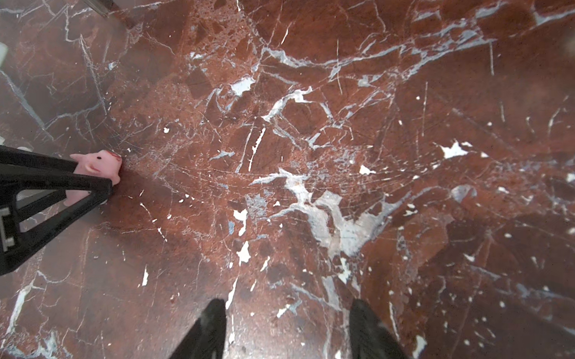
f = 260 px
The camera's distance to pixel (1, 291) is greater than its distance to pixel (298, 137) by 0.062 metres.
In this photo, of pixel (83, 328) and pixel (297, 211), the one closer to the camera is pixel (297, 211).
Pixel (267, 290) is at a depth of 0.167 metres.
Along the camera's viewing axis, pixel (536, 177) is 0.136 metres out.
The camera is separated from pixel (555, 247) by 0.128 metres.
